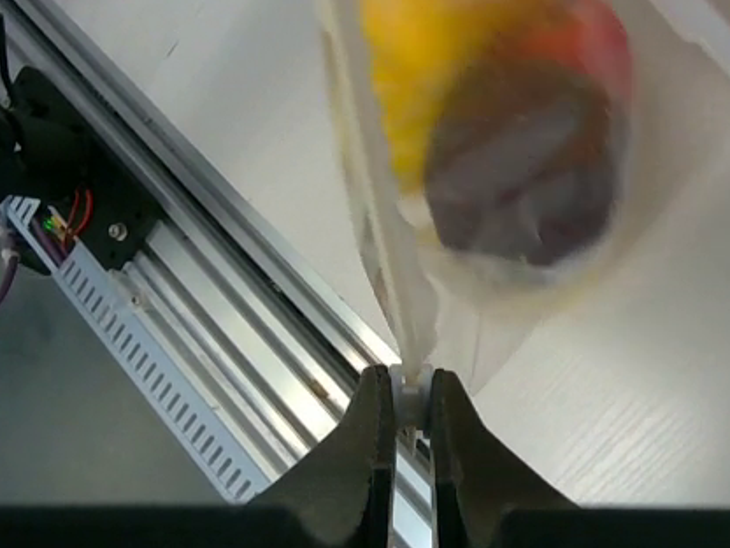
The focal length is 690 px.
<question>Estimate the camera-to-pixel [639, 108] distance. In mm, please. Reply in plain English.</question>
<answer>Pixel [639, 108] sits 376 mm from the camera.</answer>
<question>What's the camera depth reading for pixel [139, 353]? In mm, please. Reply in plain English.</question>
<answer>The distance between the lens and pixel [139, 353] is 549 mm.</answer>
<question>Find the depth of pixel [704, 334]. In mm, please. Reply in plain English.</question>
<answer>The camera is separated from pixel [704, 334] by 355 mm.</answer>
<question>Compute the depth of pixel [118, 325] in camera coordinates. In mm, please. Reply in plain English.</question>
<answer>In camera coordinates, pixel [118, 325] has a depth of 561 mm.</answer>
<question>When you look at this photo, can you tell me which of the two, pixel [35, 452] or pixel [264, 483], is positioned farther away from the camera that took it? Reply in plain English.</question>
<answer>Given pixel [35, 452] and pixel [264, 483], the farther one from the lens is pixel [35, 452].</answer>
